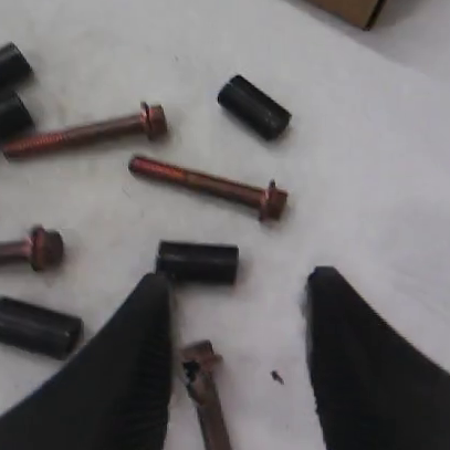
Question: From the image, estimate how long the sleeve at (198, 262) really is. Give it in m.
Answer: It's about 0.033 m long.

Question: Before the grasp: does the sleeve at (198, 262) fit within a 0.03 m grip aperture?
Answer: Yep.

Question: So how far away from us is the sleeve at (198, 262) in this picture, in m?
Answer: Somewhere near 0.218 m.

